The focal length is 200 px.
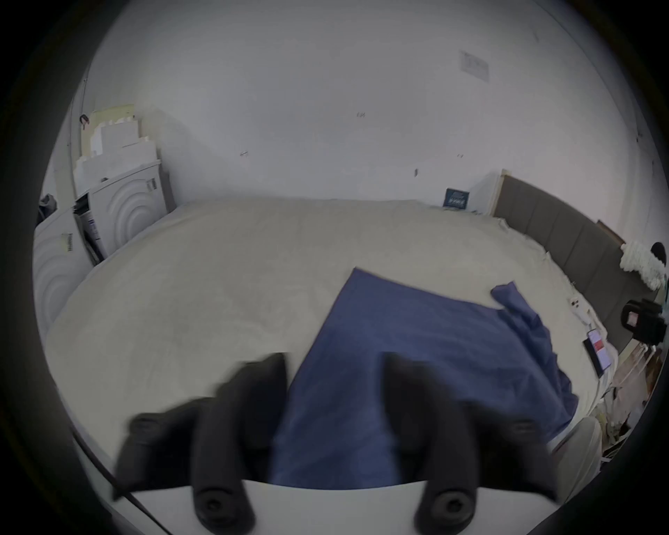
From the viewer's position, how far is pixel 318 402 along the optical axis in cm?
23.6

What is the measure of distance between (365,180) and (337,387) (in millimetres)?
1022

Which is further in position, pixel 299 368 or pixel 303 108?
pixel 303 108

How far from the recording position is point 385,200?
107.9cm

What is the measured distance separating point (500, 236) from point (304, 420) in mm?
1027

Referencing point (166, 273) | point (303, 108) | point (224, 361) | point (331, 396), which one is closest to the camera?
point (331, 396)

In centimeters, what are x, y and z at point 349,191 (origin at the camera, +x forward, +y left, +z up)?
(105.4, -8.0, 43.3)

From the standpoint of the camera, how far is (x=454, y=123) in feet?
2.569

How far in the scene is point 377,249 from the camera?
0.568 m

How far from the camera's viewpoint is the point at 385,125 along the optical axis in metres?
0.841

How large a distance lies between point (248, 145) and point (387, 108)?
2.551 feet

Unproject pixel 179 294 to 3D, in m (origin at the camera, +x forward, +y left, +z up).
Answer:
(0.375, 0.370, -0.062)

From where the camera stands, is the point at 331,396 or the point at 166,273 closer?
the point at 331,396

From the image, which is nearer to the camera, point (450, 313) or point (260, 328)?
point (260, 328)

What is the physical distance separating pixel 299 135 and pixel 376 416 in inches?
45.22

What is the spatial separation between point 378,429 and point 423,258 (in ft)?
1.518

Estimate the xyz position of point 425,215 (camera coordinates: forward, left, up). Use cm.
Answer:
(84.7, -42.4, 24.8)

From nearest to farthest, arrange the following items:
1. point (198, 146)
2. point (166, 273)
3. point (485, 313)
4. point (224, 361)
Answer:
point (224, 361), point (485, 313), point (166, 273), point (198, 146)

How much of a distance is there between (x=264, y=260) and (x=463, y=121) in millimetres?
1266

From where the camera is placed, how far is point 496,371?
0.829ft

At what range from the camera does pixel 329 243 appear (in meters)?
0.580

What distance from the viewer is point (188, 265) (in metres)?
0.464

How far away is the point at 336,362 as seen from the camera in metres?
0.290
